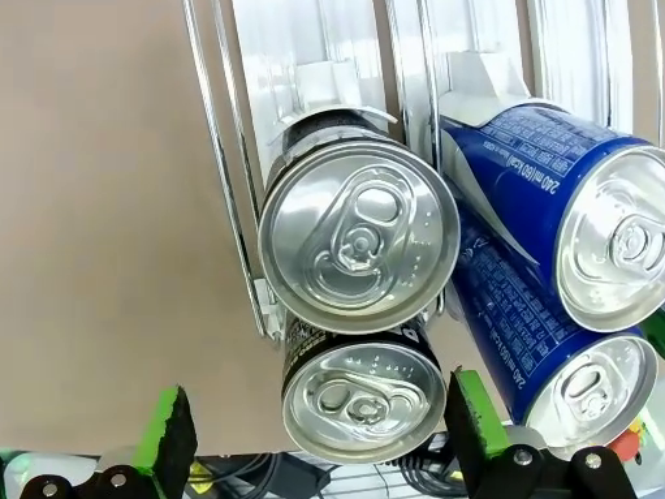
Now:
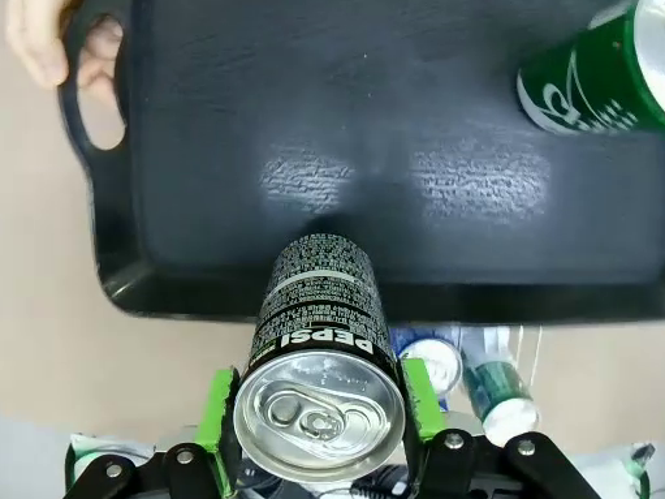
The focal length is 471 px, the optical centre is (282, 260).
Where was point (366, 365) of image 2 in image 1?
moved
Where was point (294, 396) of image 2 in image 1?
moved
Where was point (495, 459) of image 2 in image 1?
on the gripper
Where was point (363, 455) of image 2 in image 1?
moved
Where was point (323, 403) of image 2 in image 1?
moved
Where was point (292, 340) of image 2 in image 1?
moved
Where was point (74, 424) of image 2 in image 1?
out of view
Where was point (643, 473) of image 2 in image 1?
out of view
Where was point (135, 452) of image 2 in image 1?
[68, 450]
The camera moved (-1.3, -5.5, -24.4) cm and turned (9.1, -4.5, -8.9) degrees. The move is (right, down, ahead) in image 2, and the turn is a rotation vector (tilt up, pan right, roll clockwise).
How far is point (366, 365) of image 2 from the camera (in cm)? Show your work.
In image 1: it moved, so can't triangulate
Depth by eye ~ 12.2 cm
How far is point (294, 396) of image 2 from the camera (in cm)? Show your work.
In image 1: it moved, so can't triangulate
Depth by eye ~ 12.6 cm
